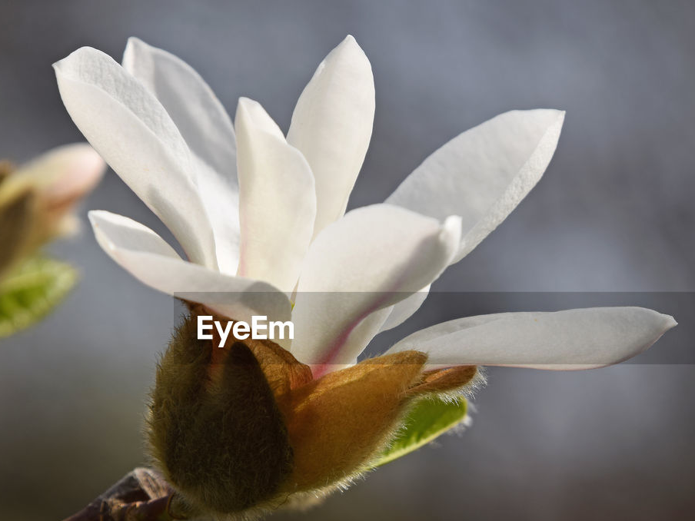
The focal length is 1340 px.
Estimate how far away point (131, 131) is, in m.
0.130
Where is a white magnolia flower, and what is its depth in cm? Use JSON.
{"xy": [306, 223], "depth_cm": 13.7}
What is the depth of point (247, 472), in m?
0.137
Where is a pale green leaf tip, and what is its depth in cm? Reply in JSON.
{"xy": [16, 301], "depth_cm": 19.6}
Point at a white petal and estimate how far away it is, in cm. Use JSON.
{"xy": [541, 339], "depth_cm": 13.0}
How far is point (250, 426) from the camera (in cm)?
13.6
